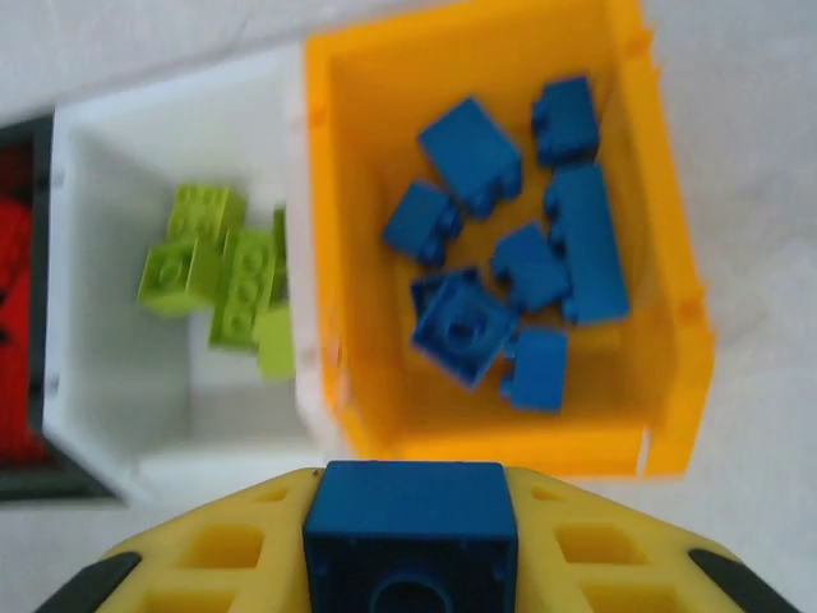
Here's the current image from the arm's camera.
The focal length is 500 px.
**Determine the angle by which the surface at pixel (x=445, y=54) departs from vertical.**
4 degrees.

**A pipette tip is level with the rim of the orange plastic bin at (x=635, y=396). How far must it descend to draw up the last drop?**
0.07 metres.

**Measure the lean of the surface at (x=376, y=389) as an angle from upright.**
0 degrees.

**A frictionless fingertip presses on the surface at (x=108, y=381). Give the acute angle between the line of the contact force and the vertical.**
89 degrees.

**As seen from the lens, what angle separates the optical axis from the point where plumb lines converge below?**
16 degrees.

